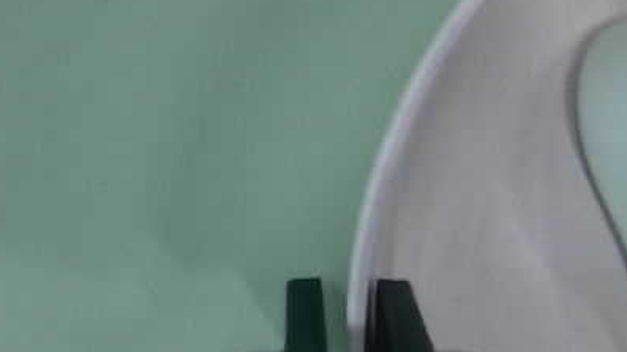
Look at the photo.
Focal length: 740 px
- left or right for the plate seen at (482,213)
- right
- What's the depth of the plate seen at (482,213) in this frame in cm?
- 17.3 cm
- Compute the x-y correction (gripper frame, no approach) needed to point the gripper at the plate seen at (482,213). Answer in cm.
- right 3.1 cm; up 2.1 cm
